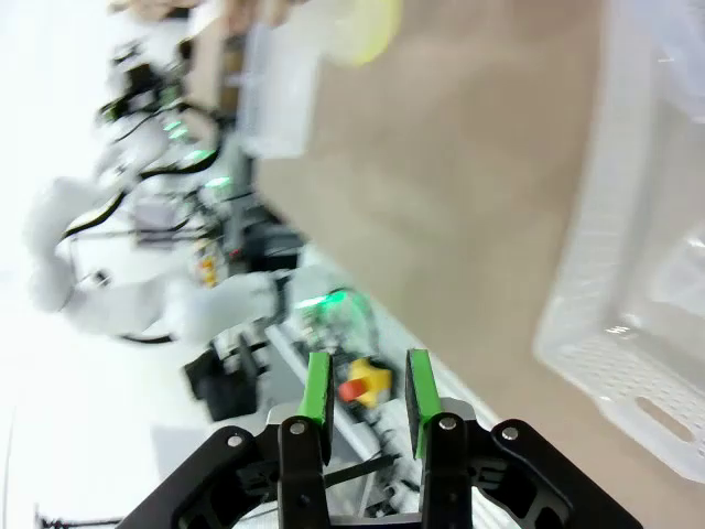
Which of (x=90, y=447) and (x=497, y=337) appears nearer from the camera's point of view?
(x=497, y=337)

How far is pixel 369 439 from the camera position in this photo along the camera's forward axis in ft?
2.721

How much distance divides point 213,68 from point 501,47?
4.825 feet

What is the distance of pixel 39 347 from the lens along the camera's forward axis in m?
2.557

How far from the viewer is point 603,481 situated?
27.2 cm

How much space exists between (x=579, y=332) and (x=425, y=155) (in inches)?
10.57

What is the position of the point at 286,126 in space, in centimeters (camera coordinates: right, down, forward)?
(-13.1, -26.9, 69.9)

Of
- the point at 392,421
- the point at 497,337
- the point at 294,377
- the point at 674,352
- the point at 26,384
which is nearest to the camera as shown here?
the point at 674,352

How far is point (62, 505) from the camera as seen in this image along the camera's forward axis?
1.975m

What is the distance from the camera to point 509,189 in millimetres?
355

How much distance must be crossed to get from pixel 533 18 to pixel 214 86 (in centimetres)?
146.6

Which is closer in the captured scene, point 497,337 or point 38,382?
point 497,337

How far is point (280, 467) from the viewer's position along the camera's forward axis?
9.6 cm

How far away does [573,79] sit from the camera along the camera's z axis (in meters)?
0.277

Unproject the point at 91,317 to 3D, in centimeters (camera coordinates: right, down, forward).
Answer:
(-54.0, 9.5, 68.1)

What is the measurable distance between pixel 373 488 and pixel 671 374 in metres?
0.742

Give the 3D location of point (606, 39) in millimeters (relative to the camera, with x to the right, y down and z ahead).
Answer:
(204, -190, 241)

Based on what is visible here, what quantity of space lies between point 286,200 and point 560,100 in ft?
2.039

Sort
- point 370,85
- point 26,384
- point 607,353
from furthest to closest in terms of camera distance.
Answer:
point 26,384 > point 370,85 > point 607,353

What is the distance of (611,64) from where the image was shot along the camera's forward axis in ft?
0.596

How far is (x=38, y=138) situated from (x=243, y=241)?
301.7 centimetres

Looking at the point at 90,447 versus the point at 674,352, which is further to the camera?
the point at 90,447

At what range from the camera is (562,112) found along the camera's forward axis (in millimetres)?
293
